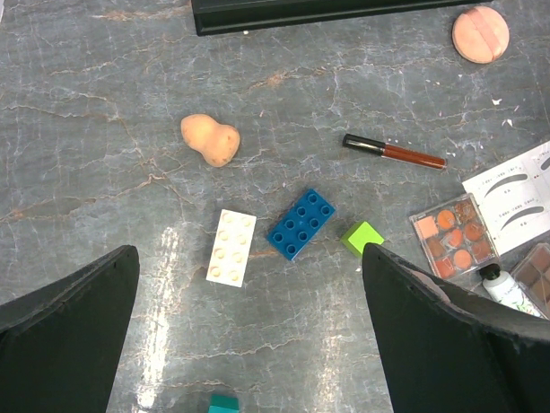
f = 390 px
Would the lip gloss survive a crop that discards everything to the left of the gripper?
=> yes
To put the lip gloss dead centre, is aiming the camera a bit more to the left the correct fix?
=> no
